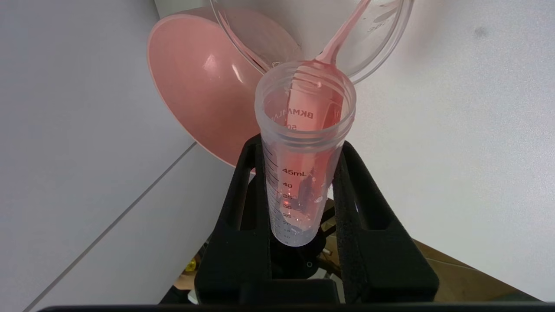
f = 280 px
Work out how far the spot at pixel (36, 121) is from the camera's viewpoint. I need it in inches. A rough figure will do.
About 9in
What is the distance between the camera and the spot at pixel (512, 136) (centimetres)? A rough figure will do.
About 20cm
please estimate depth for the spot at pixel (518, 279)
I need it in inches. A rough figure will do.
About 12in
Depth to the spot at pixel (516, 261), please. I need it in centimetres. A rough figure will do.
About 28cm
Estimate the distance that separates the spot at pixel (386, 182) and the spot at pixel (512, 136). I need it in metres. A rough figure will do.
About 0.12m
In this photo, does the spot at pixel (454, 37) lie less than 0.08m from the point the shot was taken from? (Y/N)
N
